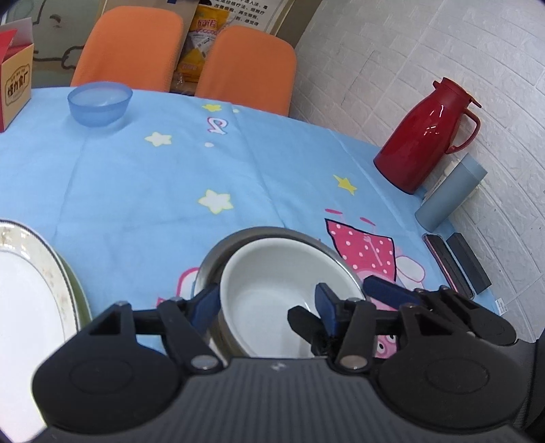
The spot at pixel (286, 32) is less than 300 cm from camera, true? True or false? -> True
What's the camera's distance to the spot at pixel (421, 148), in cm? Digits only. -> 48.3
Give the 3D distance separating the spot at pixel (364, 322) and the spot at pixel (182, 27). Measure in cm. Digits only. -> 90.3
